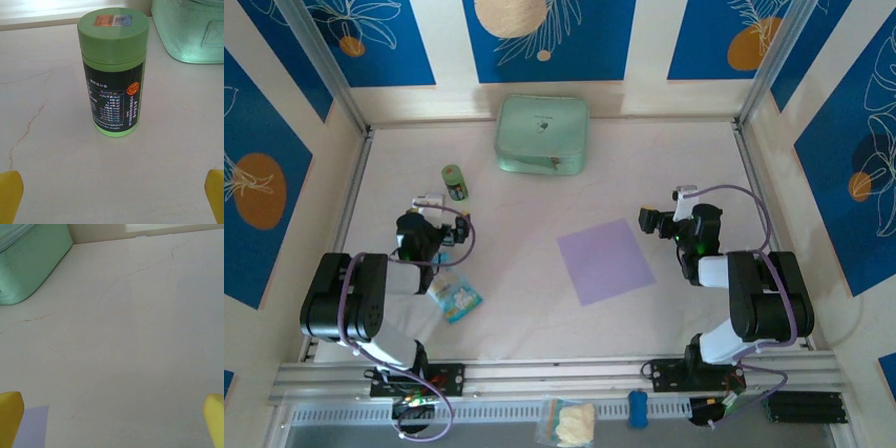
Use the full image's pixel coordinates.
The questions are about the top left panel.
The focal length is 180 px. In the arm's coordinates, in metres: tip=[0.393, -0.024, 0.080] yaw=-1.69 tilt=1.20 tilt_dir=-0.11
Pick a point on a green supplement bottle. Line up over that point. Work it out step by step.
Green supplement bottle: at (113, 69)
Going straight down, the gripper lands at: (115, 214)
Error right in the picture: about 0.002 m
Error up in the picture: about 0.067 m
Picture right, in the arm's axes = (cos(yaw), sin(yaw)) = (cos(-1.69), sin(-1.69)) = (-0.119, -0.993)
Picture up, in the arm's axes = (-sin(yaw), cos(yaw)) = (0.993, -0.119)
Move = error right * picture right + error up * picture up = 0.002 * (-0.119, -0.993) + 0.067 * (0.993, -0.119) = (0.066, -0.010) m
Target = tip + move = (0.393, -0.024) + (0.066, -0.010) = (0.459, -0.034) m
Distance to move = sqrt(0.066^2 + (-0.010)^2) = 0.067 m
Lined up to begin with (within 0.02 m)? 0.067 >= 0.02, so no
